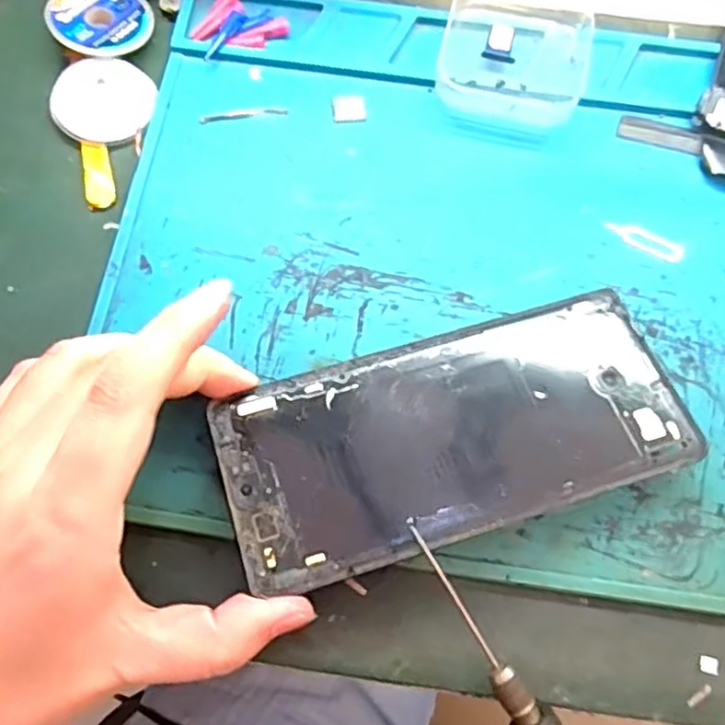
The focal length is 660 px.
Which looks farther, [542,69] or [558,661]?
[542,69]

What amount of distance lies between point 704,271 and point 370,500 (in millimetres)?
169

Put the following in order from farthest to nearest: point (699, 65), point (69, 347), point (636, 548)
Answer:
point (699, 65) > point (636, 548) > point (69, 347)

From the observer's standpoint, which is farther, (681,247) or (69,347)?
(681,247)

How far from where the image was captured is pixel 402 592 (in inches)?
9.22

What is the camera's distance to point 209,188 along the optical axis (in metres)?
0.281

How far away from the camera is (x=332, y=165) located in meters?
0.286

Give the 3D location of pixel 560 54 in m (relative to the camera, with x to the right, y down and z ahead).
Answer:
(0.089, -0.139, 0.302)

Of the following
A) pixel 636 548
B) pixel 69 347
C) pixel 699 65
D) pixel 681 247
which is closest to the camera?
pixel 69 347

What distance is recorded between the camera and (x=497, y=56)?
0.986 feet

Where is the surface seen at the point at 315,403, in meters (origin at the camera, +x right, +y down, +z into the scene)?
(-0.017, 0.015, 0.238)

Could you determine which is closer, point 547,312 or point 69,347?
point 69,347

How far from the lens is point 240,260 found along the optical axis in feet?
0.886

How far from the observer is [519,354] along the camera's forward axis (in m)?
0.249

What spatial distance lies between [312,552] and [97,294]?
136 millimetres

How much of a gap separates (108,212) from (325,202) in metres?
0.092

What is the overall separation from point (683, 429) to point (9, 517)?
8.60 inches

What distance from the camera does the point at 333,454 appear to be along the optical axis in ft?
0.753

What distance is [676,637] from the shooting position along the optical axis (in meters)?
0.231

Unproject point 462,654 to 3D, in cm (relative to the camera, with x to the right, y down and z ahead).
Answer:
(3.4, 10.0, 22.8)

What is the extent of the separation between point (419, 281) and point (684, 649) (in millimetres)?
163

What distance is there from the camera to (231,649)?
19.9 cm

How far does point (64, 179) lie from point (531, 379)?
211 mm
